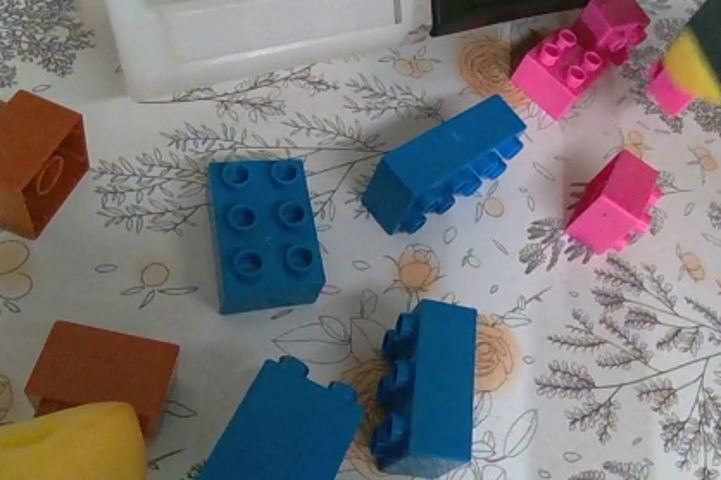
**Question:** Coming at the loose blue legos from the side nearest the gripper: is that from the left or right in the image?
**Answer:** right

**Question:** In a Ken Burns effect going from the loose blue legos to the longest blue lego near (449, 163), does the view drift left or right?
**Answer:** right

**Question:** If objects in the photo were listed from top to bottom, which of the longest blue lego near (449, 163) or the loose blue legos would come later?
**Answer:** the loose blue legos

